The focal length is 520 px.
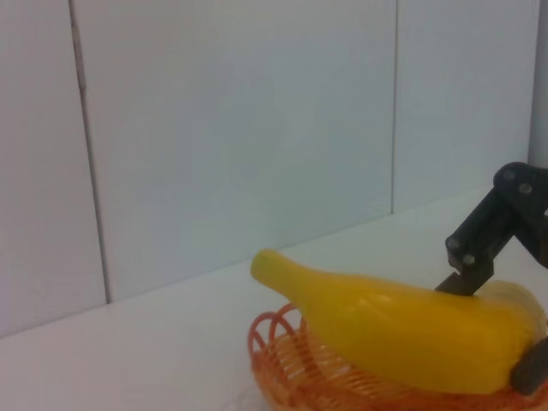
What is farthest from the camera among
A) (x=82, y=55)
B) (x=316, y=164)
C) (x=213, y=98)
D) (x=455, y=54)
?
(x=455, y=54)

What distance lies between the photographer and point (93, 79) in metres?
0.399

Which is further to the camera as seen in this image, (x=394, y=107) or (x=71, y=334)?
(x=394, y=107)

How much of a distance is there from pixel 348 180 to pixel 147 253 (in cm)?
25.9

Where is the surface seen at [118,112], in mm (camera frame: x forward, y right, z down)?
(417, -119, -76)

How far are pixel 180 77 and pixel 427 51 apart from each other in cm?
35.3

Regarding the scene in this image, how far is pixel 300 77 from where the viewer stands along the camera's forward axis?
20.86 inches

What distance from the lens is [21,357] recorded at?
0.371m

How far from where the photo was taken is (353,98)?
58.5 centimetres

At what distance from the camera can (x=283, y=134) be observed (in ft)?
1.742

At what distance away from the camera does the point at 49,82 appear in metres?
0.379

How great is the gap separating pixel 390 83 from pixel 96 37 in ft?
1.162

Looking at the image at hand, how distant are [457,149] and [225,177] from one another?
0.398m

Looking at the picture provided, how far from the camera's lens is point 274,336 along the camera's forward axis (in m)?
0.384

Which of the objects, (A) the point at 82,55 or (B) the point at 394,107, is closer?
(A) the point at 82,55

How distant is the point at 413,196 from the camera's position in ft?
2.300

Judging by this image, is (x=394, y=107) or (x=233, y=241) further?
(x=394, y=107)

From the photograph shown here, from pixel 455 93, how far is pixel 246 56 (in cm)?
35.7

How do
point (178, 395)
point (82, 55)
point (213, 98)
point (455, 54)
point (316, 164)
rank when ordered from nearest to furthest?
1. point (178, 395)
2. point (82, 55)
3. point (213, 98)
4. point (316, 164)
5. point (455, 54)

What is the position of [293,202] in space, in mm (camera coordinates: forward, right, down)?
(561, 27, -6)

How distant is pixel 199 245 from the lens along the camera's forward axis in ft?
1.622

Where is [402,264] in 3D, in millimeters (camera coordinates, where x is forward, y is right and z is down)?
(517, 133, 56)

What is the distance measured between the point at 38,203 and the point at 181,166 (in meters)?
0.122
